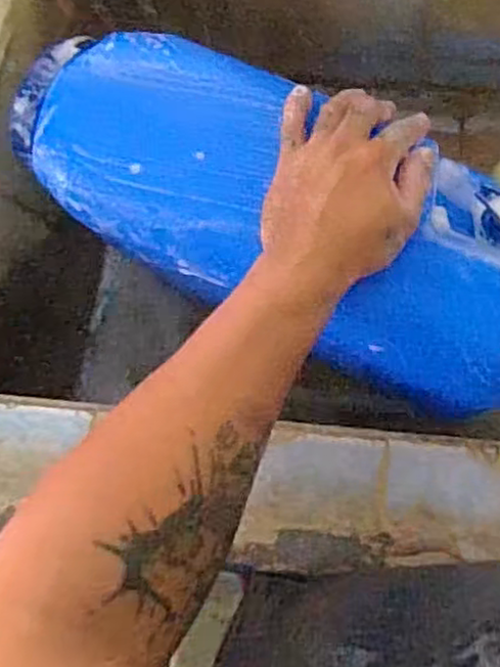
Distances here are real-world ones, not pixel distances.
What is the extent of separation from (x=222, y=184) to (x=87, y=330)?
363 mm

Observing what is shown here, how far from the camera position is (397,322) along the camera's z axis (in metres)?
0.475

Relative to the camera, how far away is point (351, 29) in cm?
72.3

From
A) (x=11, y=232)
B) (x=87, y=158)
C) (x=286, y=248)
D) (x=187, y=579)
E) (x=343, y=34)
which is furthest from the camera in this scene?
(x=343, y=34)

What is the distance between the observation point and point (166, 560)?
32.8cm

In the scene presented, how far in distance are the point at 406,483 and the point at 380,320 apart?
10.5cm

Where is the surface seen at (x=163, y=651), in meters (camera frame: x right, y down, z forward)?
(-0.032, 0.124, 0.327)

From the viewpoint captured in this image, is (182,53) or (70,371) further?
(70,371)

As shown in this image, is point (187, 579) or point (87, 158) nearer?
point (187, 579)

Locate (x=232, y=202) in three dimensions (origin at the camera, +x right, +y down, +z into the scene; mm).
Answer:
(-12, -94, 492)

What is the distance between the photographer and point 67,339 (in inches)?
30.85

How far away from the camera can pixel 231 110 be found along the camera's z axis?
499 mm

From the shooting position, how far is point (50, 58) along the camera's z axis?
0.533 metres

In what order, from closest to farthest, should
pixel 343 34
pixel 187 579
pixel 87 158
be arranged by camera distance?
1. pixel 187 579
2. pixel 87 158
3. pixel 343 34

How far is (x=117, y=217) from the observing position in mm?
517

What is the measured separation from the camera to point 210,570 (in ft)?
1.140

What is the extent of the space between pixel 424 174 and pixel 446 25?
0.351 metres

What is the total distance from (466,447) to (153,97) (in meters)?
0.331

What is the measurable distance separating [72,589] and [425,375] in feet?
0.857

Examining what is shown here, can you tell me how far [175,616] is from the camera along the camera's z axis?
1.089 feet

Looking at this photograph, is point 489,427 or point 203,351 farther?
point 489,427

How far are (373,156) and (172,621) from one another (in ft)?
0.877

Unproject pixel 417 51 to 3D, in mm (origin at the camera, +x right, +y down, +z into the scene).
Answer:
(188, -318, 736)
